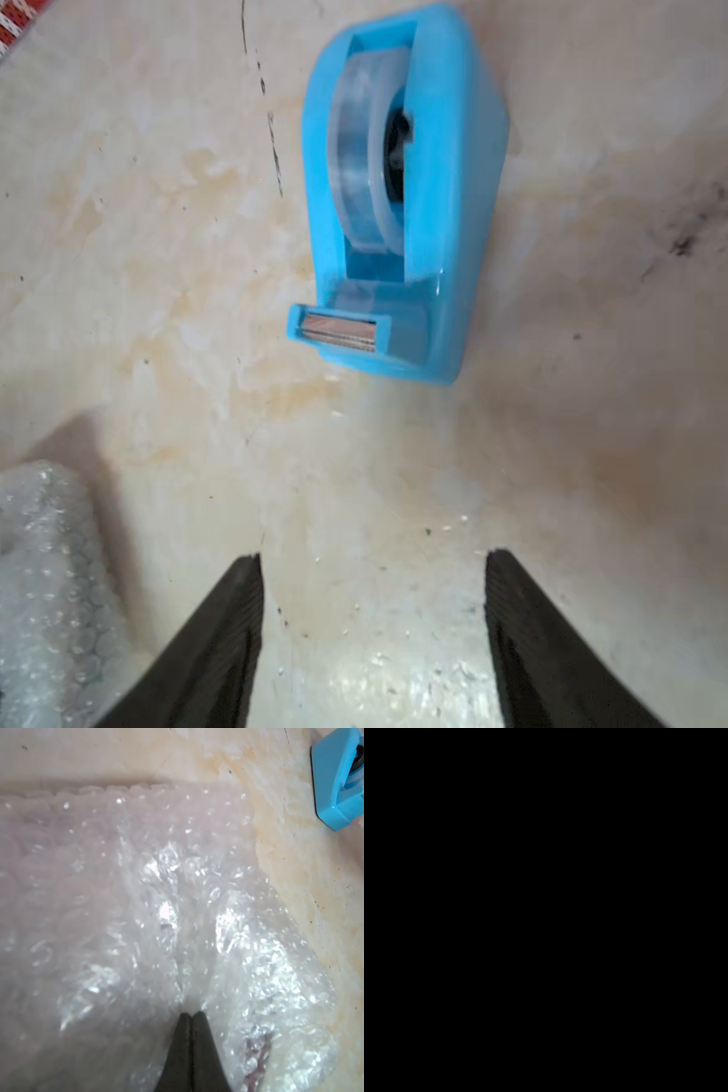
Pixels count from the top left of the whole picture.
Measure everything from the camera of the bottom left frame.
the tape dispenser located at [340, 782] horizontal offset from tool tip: Right 166 millimetres
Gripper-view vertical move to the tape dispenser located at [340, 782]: Up
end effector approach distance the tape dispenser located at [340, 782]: 193 millimetres
